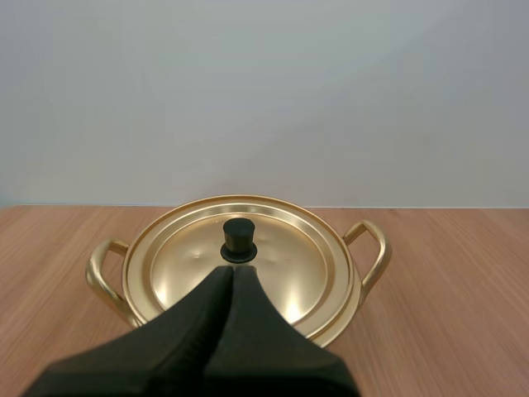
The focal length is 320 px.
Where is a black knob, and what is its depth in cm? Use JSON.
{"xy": [240, 250], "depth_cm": 23.1}
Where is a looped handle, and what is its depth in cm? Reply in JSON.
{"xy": [357, 229], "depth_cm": 26.1}
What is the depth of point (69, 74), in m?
0.351
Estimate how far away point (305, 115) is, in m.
0.384
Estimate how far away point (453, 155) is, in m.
0.418
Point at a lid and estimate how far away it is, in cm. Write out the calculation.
Position in the image: (300, 258)
Edges: (129, 250), (358, 279)
Span in the image = √((358 - 129)² + (279 - 250)²) = 231 px
Real span ≈ 16.8 cm
Distance from the camera = focal length · real span / span in the image = 320 · 16.8 / 231 = 23.3 cm
